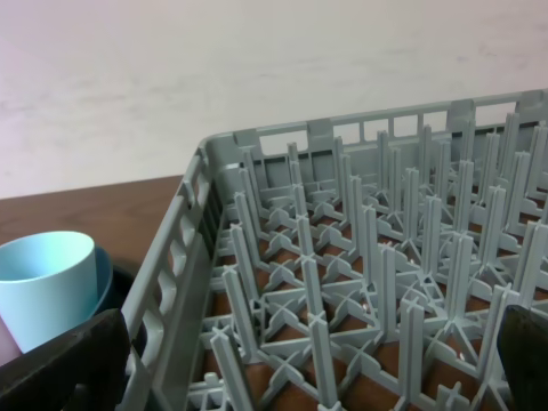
For a grab at the centre of this view, which way would the grab be too far relative to the large grey plastic dishwasher rack at (459, 209), right or left?
=> left
Looking at this photo's reflection in a mirror, which side of the picture is the light blue cup on, right or left?
=> right
